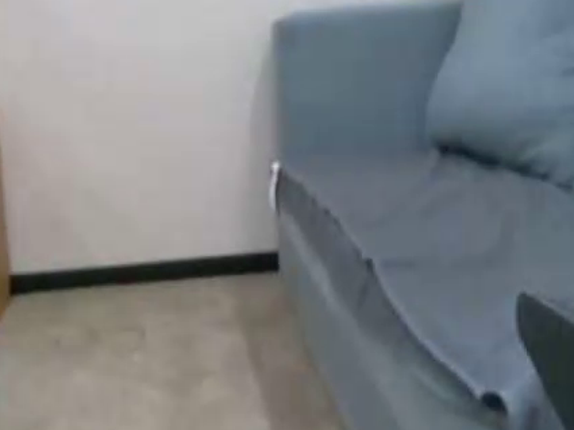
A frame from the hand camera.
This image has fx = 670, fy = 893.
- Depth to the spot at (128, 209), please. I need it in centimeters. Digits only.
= 196.3
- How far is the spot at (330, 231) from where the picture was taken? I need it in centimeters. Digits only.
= 109.5
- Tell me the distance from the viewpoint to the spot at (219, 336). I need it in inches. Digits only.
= 63.8
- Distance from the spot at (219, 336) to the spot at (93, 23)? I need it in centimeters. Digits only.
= 78.9
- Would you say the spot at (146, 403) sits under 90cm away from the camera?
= no
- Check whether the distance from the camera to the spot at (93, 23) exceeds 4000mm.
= no
